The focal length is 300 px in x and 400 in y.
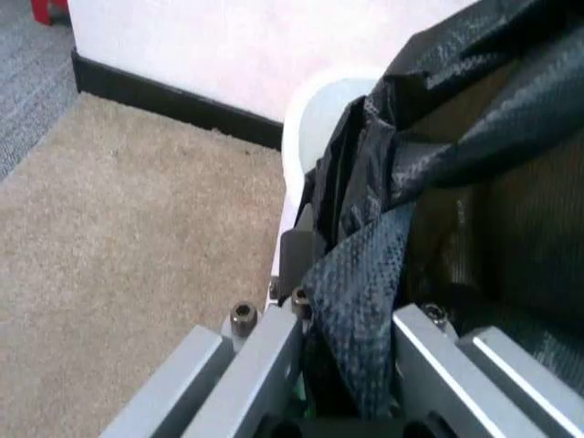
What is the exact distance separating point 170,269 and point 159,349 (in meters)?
0.091

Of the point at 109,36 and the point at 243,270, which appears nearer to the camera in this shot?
the point at 243,270

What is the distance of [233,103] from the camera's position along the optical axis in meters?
0.583

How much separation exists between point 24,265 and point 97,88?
309mm

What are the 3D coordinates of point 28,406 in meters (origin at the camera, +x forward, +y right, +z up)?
(0.299, -0.265, -0.140)

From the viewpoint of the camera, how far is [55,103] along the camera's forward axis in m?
0.545

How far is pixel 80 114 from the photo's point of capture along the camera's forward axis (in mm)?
540

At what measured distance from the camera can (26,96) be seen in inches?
21.07

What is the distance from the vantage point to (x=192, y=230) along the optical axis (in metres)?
0.468

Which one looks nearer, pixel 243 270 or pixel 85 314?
pixel 85 314

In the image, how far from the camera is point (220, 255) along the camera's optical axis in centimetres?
45.9

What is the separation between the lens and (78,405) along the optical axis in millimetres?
309

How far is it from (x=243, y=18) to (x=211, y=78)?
0.106 metres

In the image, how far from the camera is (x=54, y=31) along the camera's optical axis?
2.175ft

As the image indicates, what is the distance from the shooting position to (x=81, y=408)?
30.9 centimetres

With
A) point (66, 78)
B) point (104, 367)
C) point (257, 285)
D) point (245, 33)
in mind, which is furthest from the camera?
point (66, 78)

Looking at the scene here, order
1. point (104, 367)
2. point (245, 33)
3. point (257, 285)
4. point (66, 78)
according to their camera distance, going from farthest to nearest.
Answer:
point (66, 78), point (245, 33), point (257, 285), point (104, 367)

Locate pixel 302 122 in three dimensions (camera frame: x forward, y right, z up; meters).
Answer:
(0.223, 0.009, 0.056)

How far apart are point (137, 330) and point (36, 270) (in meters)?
0.142

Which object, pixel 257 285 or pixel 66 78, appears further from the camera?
pixel 66 78

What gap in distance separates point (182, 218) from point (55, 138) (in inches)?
9.68

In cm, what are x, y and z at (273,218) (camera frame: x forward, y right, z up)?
(52.7, -3.0, 0.4)

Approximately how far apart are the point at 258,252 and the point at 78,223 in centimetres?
26.2
